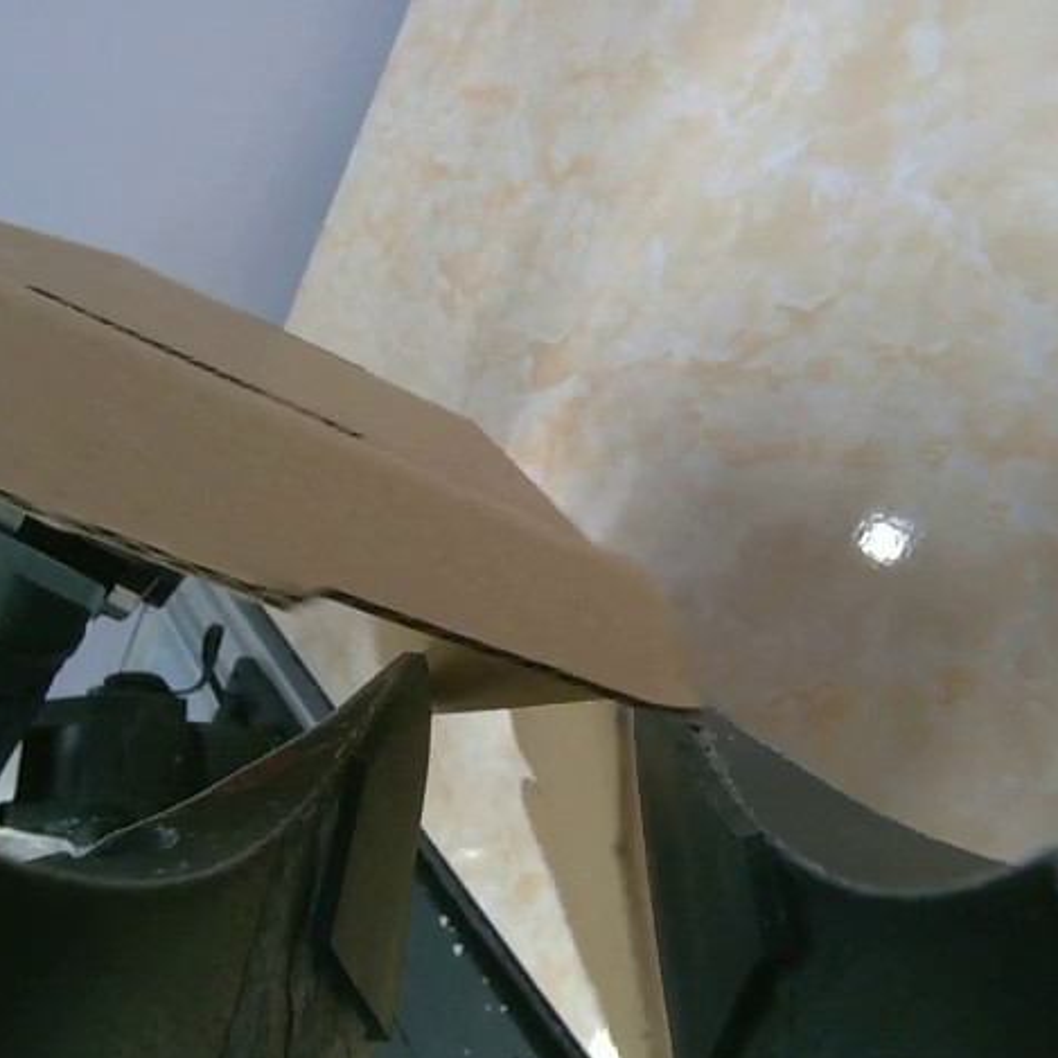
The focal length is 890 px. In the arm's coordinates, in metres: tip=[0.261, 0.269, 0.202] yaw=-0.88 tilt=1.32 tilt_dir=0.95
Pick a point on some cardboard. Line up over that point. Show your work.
Cardboard: at (10, 359)
Spot straight below the gripper: (965, 754)
Offset right in the image ≈ -0.009 m
Offset up in the image ≈ 0.028 m
Image right, in the arm's axes = (cos(yaw), sin(yaw)) = (cos(-0.88), sin(-0.88)) = (0.637, -0.771)
Image up, in the arm's axes = (-sin(yaw), cos(yaw)) = (0.771, 0.637)
Move = offset right × image right + offset up × image up = -0.009 × (0.637, -0.771) + 0.028 × (0.771, 0.637) = (0.016, 0.025) m
Target = tip + move = (0.261, 0.269) + (0.016, 0.025) = (0.277, 0.294) m
Length of the move = √(0.016² + 0.025²) = 0.030 m
Lined up to begin with (within 0.02 m)? 0.030 ≥ 0.02, so no
